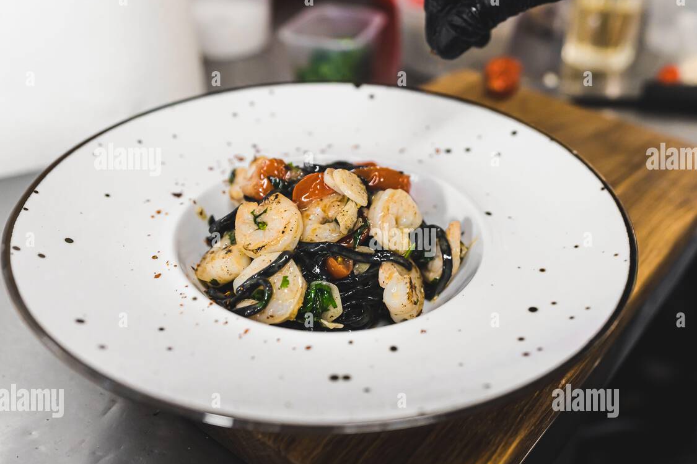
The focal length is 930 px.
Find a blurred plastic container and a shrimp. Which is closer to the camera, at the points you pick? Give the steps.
Blurred plastic container: at (423, 51), depth ≈ 81.5 cm
Shrimp: at (279, 288), depth ≈ 43.6 cm
Compare the depths: 43.6 < 81.5
Closer to the camera: shrimp
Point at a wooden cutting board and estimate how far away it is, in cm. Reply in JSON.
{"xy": [518, 421], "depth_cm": 40.6}
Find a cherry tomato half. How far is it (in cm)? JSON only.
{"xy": [384, 178], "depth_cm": 49.3}
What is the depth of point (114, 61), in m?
0.554
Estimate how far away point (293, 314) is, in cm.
43.5
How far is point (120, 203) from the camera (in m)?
0.448
